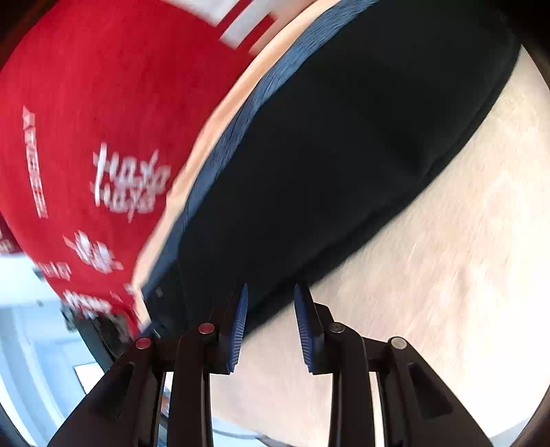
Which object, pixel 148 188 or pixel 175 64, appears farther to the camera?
pixel 148 188

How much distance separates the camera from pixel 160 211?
0.39 m

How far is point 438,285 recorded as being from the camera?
10.9 cm

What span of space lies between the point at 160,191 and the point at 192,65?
0.769ft

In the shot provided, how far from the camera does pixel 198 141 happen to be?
267mm

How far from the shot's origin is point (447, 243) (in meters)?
0.11

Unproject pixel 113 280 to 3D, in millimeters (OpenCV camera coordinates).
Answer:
(-608, 190, 639)

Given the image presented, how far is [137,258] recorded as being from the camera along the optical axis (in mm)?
542

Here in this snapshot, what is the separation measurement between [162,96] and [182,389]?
0.27 meters

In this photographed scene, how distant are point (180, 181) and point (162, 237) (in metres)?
0.16

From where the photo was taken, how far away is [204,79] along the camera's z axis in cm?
18.8

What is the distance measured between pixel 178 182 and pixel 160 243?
171 mm

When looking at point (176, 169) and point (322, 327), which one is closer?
point (322, 327)

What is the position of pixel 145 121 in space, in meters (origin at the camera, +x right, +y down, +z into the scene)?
(-0.159, -0.139, 0.207)

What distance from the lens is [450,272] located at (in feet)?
0.34

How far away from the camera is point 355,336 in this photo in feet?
0.22

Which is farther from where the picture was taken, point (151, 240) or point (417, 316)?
point (151, 240)
